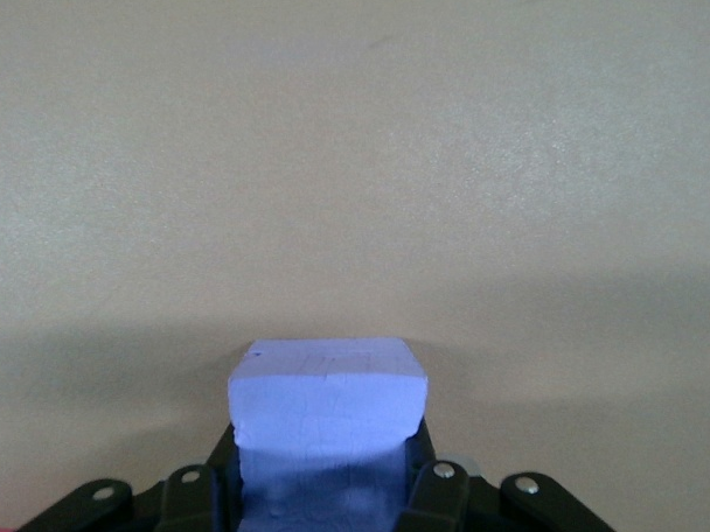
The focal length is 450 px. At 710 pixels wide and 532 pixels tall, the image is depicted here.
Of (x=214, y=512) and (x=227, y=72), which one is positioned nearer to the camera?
(x=214, y=512)

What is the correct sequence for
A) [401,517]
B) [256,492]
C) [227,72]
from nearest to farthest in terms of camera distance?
1. [401,517]
2. [256,492]
3. [227,72]

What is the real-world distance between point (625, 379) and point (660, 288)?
0.04m

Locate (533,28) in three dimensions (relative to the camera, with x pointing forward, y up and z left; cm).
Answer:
(18.8, 10.0, -7.5)

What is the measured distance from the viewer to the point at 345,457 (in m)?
0.14

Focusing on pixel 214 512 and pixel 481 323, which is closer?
pixel 214 512

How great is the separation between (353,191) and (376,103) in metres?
0.04

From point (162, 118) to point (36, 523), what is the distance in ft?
0.49

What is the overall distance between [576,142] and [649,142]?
3.2 cm

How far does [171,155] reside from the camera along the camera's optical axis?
18.8 centimetres

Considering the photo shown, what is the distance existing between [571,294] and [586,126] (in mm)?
72

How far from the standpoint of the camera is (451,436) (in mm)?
193

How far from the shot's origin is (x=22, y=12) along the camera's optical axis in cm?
18.6

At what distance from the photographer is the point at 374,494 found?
137 millimetres

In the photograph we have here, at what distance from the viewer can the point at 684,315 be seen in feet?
0.63

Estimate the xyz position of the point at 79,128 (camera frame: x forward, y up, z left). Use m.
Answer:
(0.187, 0.057, 0.114)

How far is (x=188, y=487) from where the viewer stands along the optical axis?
110mm

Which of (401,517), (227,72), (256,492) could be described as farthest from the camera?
(227,72)

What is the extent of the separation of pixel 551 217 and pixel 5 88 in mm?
234

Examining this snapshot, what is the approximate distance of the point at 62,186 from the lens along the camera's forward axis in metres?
0.19

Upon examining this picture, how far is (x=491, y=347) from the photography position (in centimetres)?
19.2

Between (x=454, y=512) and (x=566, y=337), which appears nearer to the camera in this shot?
(x=454, y=512)

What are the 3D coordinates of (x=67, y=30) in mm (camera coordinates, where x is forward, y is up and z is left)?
(186, 97, 119)
